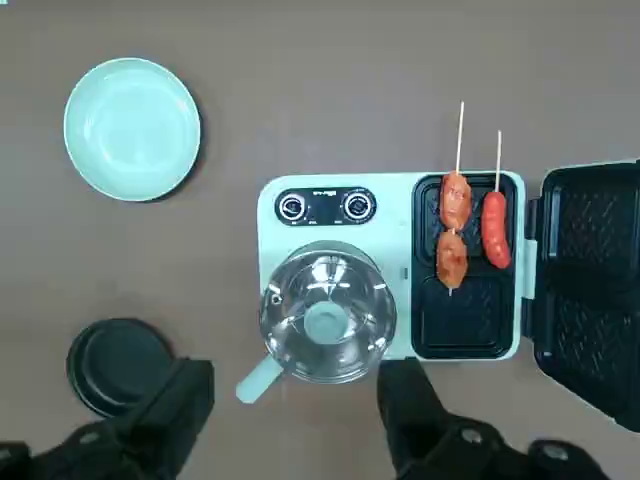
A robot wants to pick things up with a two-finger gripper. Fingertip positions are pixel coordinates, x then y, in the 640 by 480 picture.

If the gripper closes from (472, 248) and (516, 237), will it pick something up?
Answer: Yes

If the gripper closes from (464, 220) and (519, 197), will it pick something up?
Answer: No

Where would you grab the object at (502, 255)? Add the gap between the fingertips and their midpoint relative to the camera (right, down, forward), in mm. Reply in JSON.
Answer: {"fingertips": [[471, 233], [513, 226]], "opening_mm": 54, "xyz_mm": [220, -18, 500]}

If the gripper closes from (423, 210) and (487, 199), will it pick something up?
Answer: No

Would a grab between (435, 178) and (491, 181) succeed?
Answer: No

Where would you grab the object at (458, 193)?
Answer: [[430, 240], [472, 245]]

